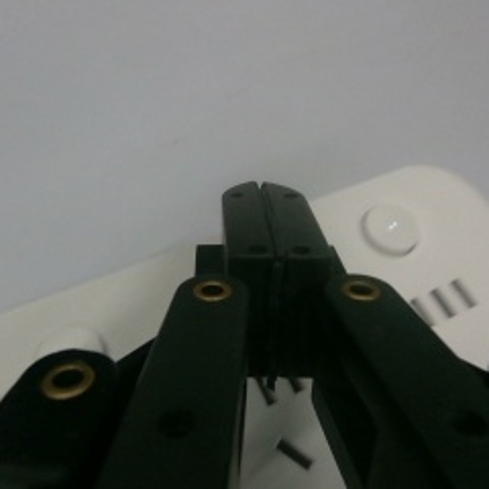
[request] Which half of a mirrored copy of this photo contains the round button near [392, 231], left or right?
(A) right
(B) left
[reply] (B) left
[request] Suppose the arm on whichever side of the frame is closer handles the round button near [392, 231]. Is that the left-side arm?
(A) no
(B) yes
[reply] (A) no
